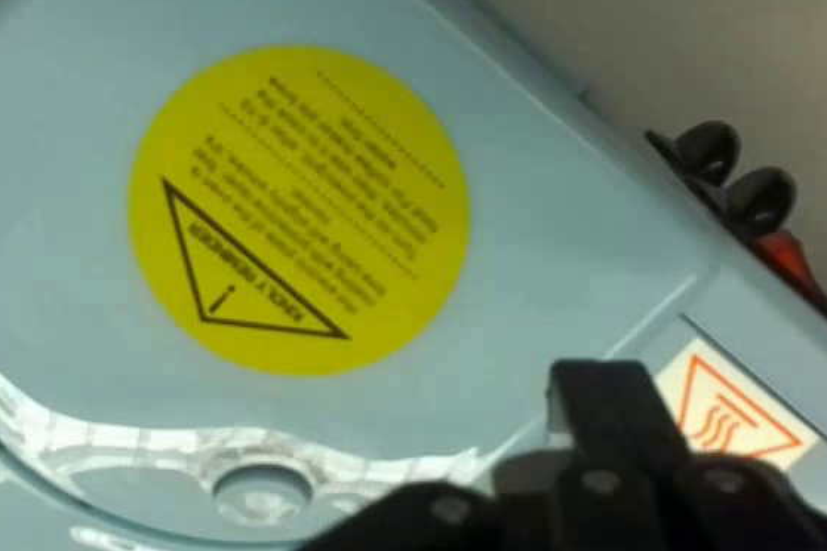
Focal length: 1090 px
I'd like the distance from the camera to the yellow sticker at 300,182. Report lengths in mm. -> 208mm from the camera.
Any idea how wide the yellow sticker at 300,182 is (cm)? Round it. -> I'd say 7cm.
